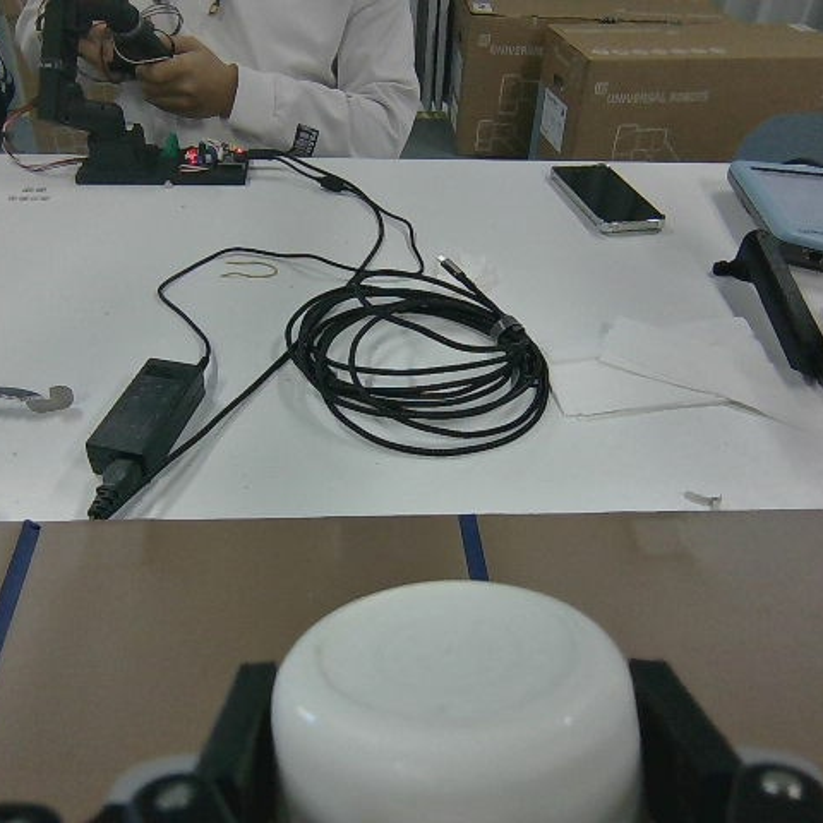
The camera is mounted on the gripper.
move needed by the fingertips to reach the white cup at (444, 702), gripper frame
The move is 0 cm to the left, 2 cm up and 4 cm back.
